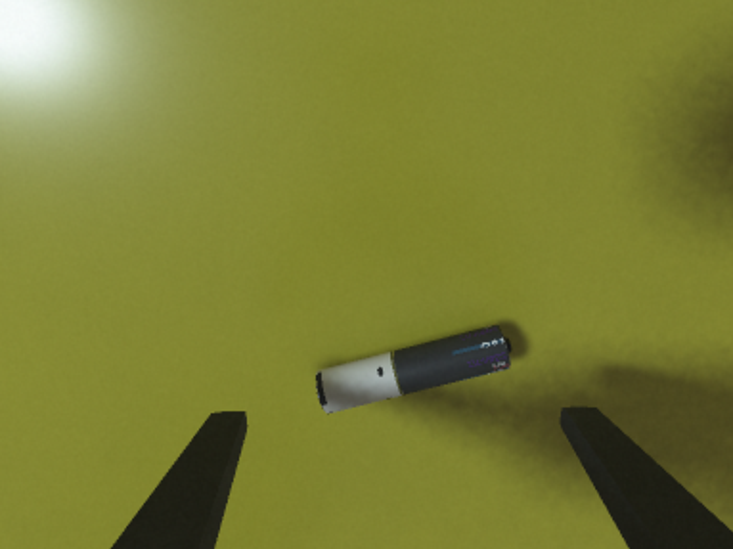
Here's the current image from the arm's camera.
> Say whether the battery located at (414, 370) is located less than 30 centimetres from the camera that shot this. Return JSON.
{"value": true}
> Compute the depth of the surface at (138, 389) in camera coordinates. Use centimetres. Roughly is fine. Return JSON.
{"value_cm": 13}
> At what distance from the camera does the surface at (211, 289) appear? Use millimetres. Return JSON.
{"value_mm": 118}
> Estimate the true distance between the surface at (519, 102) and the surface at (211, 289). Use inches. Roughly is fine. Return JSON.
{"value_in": 3}
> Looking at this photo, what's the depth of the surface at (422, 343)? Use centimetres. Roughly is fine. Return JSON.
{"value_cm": 12}
